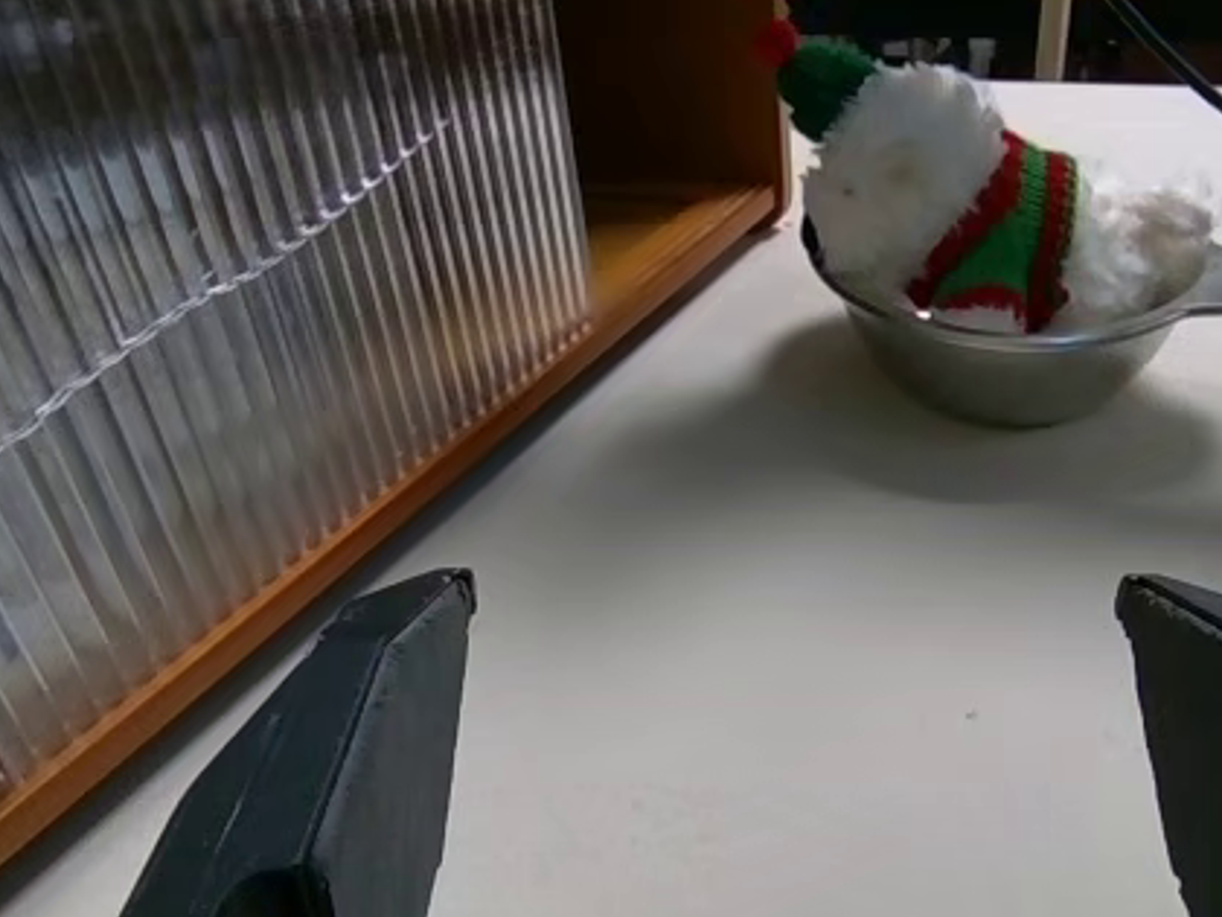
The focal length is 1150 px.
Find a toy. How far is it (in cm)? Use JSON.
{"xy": [935, 202], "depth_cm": 34.5}
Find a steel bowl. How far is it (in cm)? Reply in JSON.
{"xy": [1011, 382], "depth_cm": 34.1}
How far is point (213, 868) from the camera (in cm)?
6.5
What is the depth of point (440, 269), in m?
0.321
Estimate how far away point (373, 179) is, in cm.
28.9
